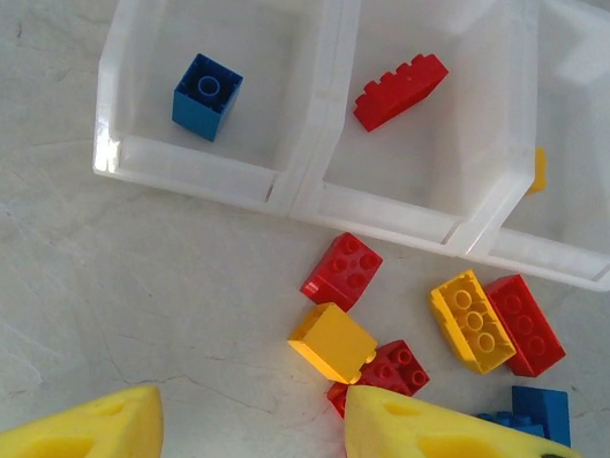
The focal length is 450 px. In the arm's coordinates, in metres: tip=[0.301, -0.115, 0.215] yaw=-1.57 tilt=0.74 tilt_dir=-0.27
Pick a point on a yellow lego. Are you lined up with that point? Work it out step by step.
Yellow lego: at (330, 340)
Going straight down, the gripper lands at: (177, 375)
Offset right in the image ≈ 0.087 m
Offset up in the image ≈ 0.019 m
Image right, in the arm's axes = (cos(yaw), sin(yaw)) = (cos(-1.57), sin(-1.57)) = (0.001, -1.000)
Image up, in the arm's axes = (-sin(yaw), cos(yaw)) = (1.000, 0.001)
Move = offset right · image right + offset up · image up = 0.087 · (0.001, -1.000) + 0.019 · (1.000, 0.001) = (0.019, -0.087) m
Goal = tip + move = (0.301, -0.115) + (0.019, -0.087) = (0.320, -0.202) m
Length of the move = √(0.019² + (-0.087)²) = 0.089 m
Lined up (within 0.02 m)? 0.089 ≥ 0.02, so no
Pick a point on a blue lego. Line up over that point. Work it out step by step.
Blue lego: at (206, 90)
Going straight down, the gripper lands at: (177, 375)
Offset right in the image ≈ 0.010 m
Offset up in the image ≈ 0.173 m
Image right, in the arm's axes = (cos(yaw), sin(yaw)) = (cos(-1.57), sin(-1.57)) = (0.001, -1.000)
Image up, in the arm's axes = (-sin(yaw), cos(yaw)) = (1.000, 0.001)
Move = offset right · image right + offset up · image up = 0.010 · (0.001, -1.000) + 0.173 · (1.000, 0.001) = (0.173, -0.010) m
Goal = tip + move = (0.301, -0.115) + (0.173, -0.010) = (0.474, -0.125) m
Length of the move = √(0.173² + (-0.010)²) = 0.173 m
Lined up before moving (within 0.02 m)? 0.173 ≥ 0.02, so no
